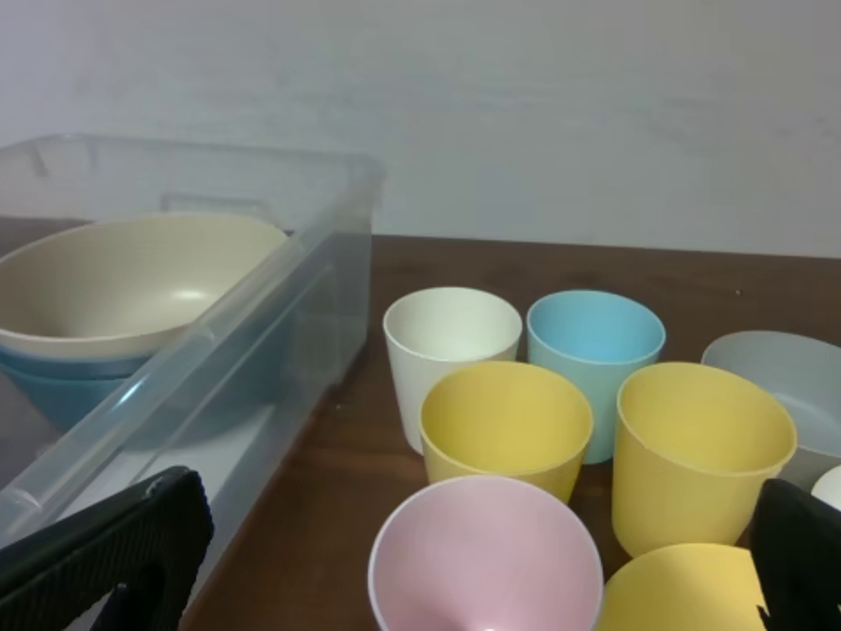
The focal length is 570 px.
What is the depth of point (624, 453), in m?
0.253
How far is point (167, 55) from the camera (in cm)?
53.6
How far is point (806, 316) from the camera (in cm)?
49.3
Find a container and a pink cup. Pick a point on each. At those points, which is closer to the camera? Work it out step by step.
Container: at (183, 400), depth ~ 18.7 cm
Pink cup: at (486, 561), depth ~ 23.0 cm
Depths: 18.7 < 23.0
Closer: container
